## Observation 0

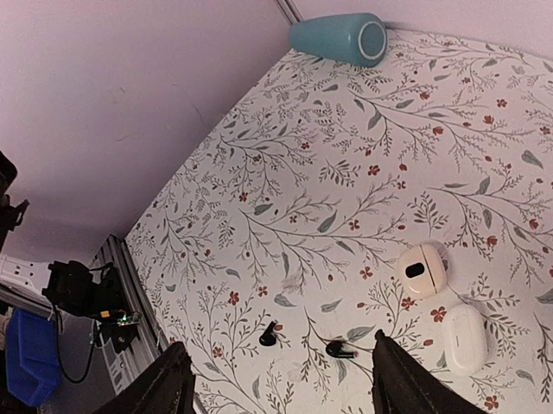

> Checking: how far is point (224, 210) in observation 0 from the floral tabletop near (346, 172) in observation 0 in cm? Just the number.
20.7
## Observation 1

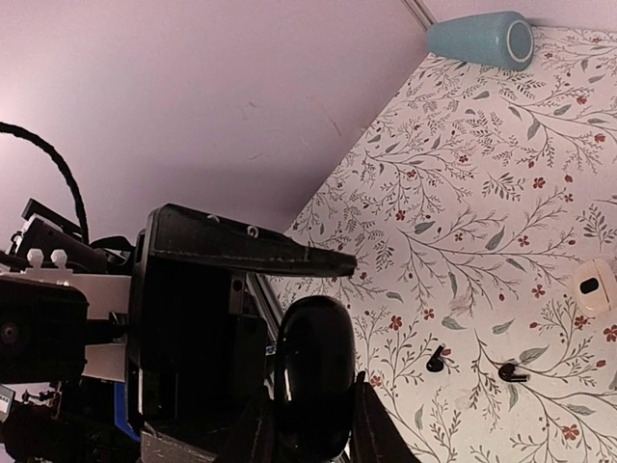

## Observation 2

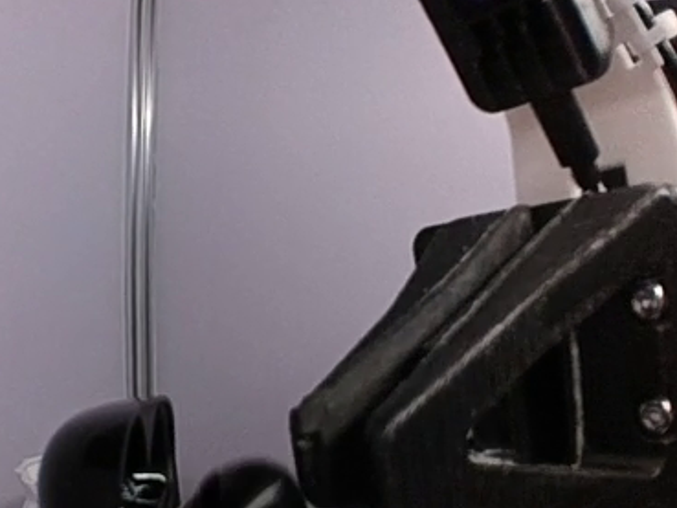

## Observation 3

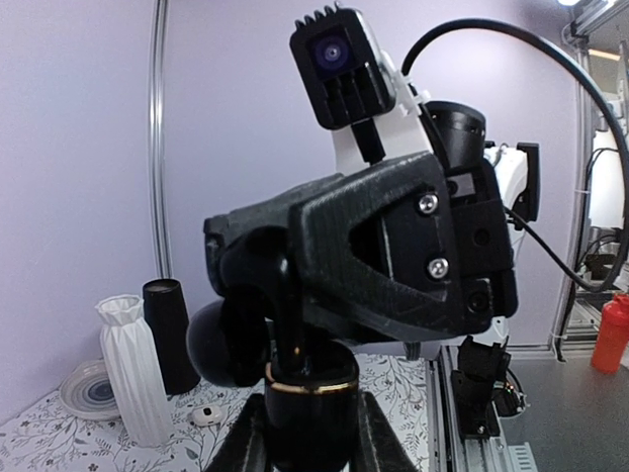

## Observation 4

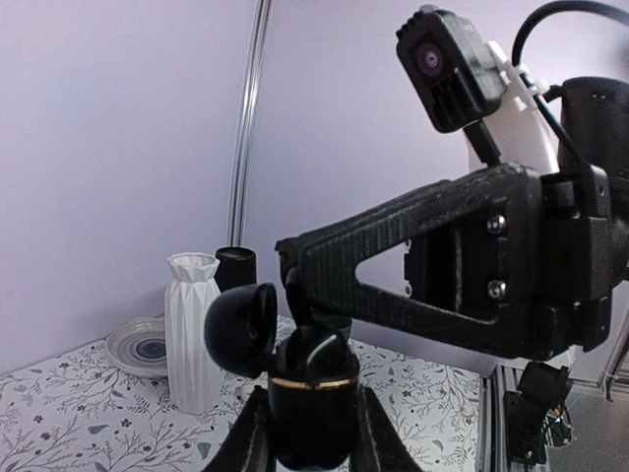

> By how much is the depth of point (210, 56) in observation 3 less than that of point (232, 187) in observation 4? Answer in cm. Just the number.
13.0
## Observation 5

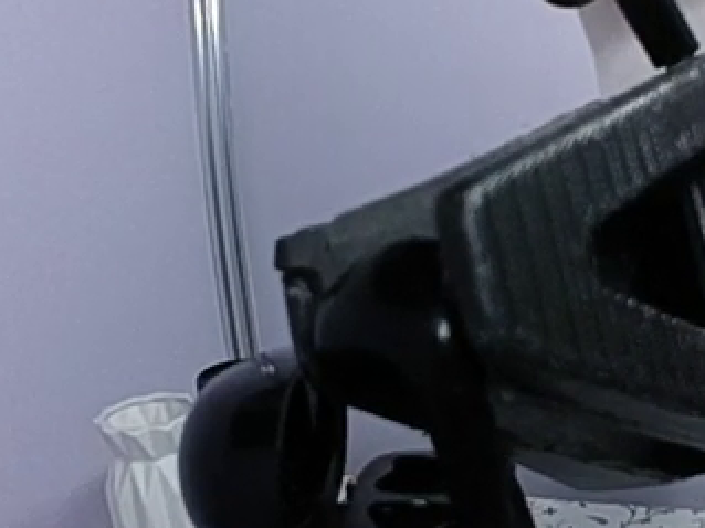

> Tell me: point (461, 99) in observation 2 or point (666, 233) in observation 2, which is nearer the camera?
point (666, 233) in observation 2
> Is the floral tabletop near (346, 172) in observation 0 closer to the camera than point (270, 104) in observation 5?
yes
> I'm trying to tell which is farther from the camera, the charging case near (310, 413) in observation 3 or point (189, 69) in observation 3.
point (189, 69) in observation 3
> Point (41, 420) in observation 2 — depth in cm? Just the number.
73.5
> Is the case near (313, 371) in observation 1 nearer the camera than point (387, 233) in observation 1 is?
yes
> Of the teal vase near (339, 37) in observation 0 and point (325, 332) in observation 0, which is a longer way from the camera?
teal vase near (339, 37) in observation 0
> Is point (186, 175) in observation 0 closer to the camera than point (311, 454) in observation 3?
no
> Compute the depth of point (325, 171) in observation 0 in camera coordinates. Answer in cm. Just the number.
40.7
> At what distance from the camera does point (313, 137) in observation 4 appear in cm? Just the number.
78.9
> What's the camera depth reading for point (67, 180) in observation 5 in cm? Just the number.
74.0
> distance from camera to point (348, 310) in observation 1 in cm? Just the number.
45.8
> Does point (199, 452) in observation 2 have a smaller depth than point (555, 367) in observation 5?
no
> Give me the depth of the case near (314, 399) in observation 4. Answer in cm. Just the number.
6.8
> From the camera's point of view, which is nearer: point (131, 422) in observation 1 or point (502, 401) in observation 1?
point (131, 422) in observation 1
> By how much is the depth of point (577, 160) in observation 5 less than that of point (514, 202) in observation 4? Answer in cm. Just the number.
2.9
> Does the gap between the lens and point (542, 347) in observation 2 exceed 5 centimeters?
yes
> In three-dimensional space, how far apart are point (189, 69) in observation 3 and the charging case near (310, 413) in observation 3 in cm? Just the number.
90.1
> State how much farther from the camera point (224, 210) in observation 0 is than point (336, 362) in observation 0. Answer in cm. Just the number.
20.4
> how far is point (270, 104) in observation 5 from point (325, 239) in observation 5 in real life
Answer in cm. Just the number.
83.9
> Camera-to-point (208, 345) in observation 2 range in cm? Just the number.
87.3
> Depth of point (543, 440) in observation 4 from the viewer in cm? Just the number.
39.9
